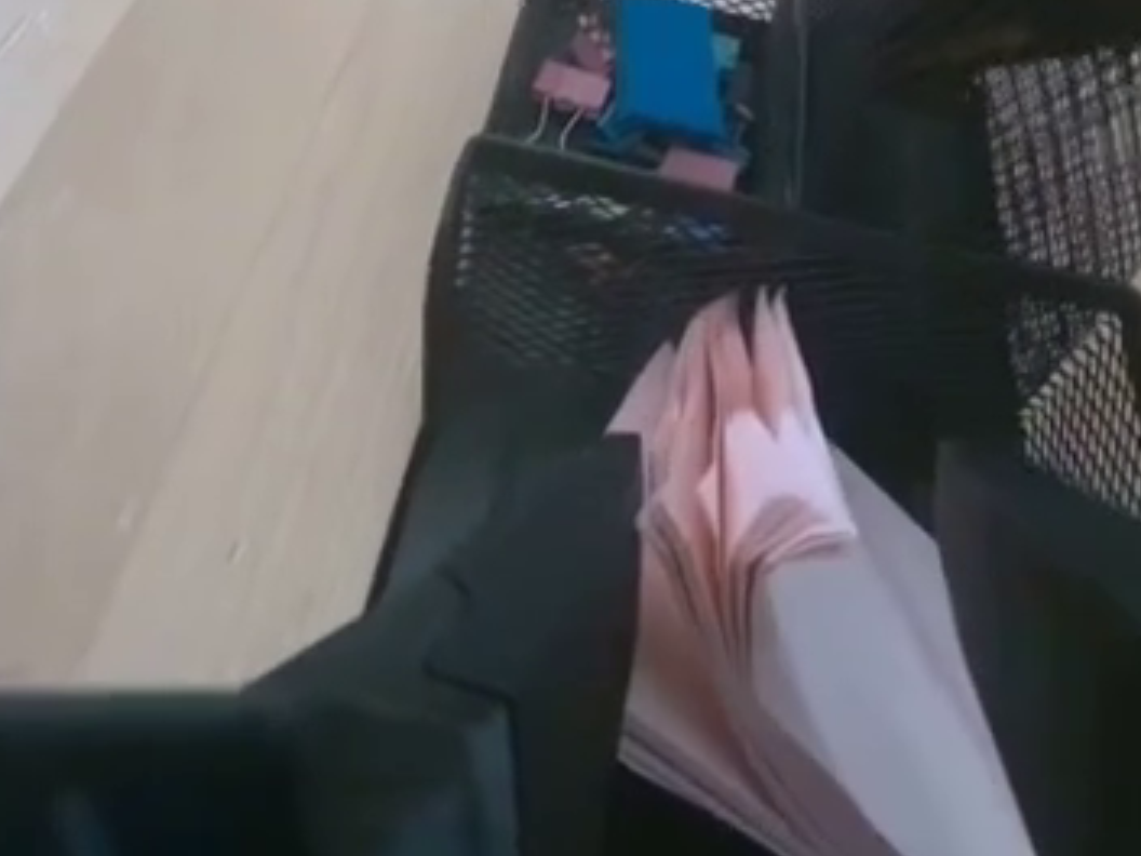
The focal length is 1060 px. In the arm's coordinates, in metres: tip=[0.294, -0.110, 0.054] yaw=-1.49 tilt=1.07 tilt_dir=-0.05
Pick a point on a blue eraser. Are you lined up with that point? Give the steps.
Blue eraser: pixel (679, 66)
Where the gripper would land if lowered vertically: (735, 570)
Gap right in the picture ≈ -0.001 m
Gap up in the picture ≈ 0.125 m
Picture right, in the arm's axes = (cos(yaw), sin(yaw)) = (cos(-1.49), sin(-1.49)) = (0.081, -0.997)
Picture up, in the arm's axes = (-sin(yaw), cos(yaw)) = (0.997, 0.081)
Move = gap right × picture right + gap up × picture up = -0.001 × (0.081, -0.997) + 0.125 × (0.997, 0.081) = (0.125, 0.011) m
Goal = tip + move = (0.294, -0.110) + (0.125, 0.011) = (0.419, -0.099) m
Length of the move = √(0.125² + 0.011²) = 0.125 m
Lined up (within 0.02 m)? 0.125 ≥ 0.02, so no
